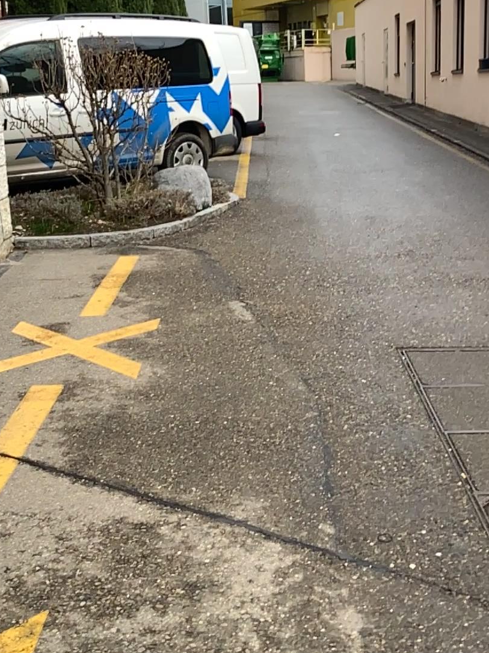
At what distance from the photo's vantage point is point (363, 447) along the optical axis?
3.75 meters

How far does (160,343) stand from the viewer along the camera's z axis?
4976 mm

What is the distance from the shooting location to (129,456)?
3699mm

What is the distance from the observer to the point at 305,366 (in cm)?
464

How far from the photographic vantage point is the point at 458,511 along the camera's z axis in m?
3.23

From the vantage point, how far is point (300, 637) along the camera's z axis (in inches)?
101

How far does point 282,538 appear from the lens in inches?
121

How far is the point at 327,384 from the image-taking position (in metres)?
4.41

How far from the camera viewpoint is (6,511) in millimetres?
3286
